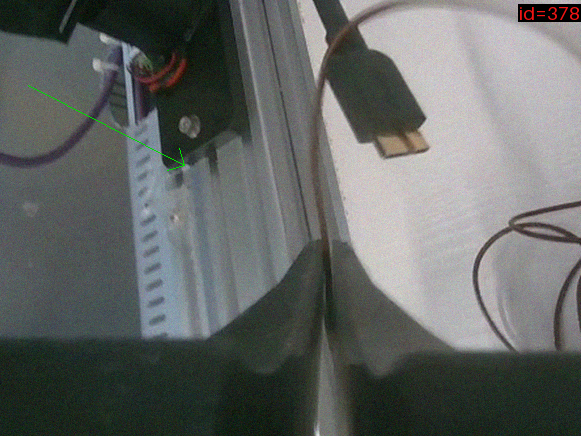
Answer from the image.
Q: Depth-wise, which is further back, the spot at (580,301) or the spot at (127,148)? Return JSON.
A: {"value": "spot at (127,148)"}
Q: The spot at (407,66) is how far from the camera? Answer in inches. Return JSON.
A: {"value_in": 8.9}
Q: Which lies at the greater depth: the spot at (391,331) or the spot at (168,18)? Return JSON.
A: {"value": "spot at (168,18)"}
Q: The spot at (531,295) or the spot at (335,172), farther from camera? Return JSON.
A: {"value": "spot at (335,172)"}
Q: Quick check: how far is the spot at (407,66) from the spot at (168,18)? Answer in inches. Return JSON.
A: {"value_in": 6.0}
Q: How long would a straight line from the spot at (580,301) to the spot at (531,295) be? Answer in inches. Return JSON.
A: {"value_in": 0.6}
